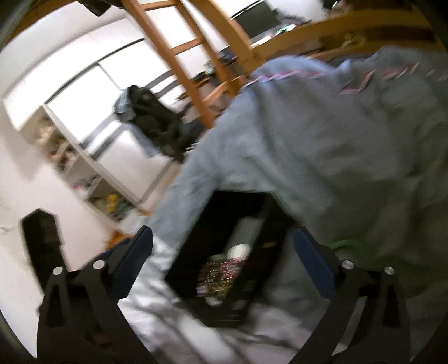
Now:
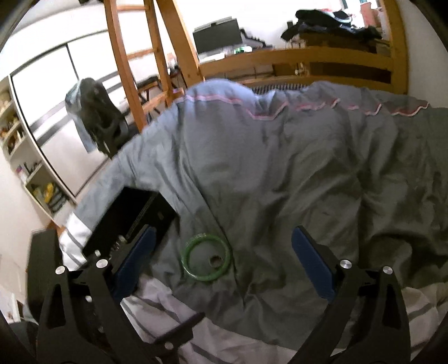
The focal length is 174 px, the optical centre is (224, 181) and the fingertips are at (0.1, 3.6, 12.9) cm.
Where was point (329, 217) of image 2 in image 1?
out of view
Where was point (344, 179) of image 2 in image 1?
out of view
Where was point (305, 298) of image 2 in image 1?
out of view
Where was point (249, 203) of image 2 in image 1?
[396, 192]
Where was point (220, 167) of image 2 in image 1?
[343, 150]
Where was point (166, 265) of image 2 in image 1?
[291, 289]
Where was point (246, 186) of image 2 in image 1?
[388, 171]
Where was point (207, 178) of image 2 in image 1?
[330, 166]
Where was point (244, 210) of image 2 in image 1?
[391, 203]
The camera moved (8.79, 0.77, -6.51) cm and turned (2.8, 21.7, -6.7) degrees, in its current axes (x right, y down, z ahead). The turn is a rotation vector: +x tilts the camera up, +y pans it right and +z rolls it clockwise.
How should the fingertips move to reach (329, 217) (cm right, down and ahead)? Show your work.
Match in image 1: out of view, so can't triangulate
Depth ≈ 16.6 cm
Right of the camera ≈ 11.8 cm
Down from the camera ≈ 4.1 cm
Offset = (right, down, depth) - fingertips = (11.8, 4.1, 16.6) - (0.1, 3.6, 12.9) = (11.7, 0.5, 3.7) cm
Between the fingers? no
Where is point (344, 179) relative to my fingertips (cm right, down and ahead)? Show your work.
Match in image 1: out of view, so can't triangulate
Depth ≈ 18.5 cm
Right of the camera ≈ 15.6 cm
Down from the camera ≈ -0.2 cm
Offset = (right, down, depth) - fingertips = (15.6, -0.2, 18.5) - (0.1, 3.6, 12.9) = (15.5, -3.8, 5.6) cm
Between the fingers? no
